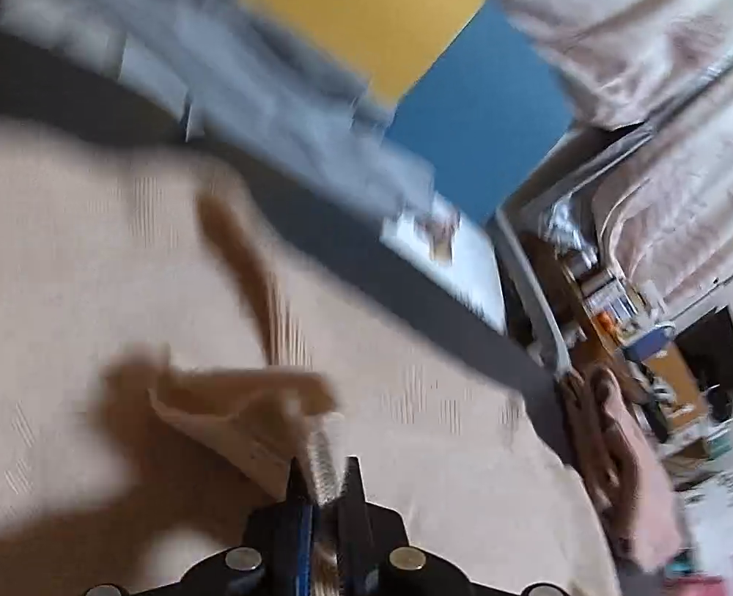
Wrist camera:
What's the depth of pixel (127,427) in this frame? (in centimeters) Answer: 12.5 cm or so.
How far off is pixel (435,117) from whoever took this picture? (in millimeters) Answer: The depth is 874 mm.
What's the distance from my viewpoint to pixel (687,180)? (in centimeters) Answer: Maybe 118.3 cm.
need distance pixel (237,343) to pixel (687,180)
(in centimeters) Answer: Roughly 156.3 cm.
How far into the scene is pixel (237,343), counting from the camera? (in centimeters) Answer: 18.1 cm from the camera.
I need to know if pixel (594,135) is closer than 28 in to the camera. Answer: No
